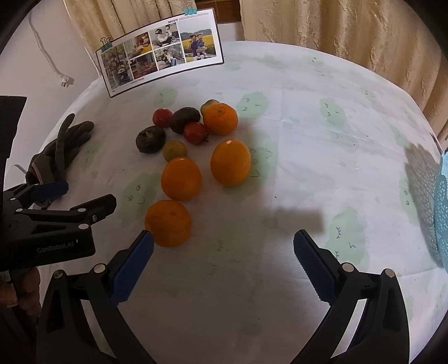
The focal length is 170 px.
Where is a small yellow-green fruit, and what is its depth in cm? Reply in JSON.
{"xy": [175, 150], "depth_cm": 17.2}
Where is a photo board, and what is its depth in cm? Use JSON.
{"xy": [160, 53], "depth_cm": 28.1}
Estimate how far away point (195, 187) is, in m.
0.149
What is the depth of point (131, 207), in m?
0.169
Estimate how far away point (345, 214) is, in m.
0.132
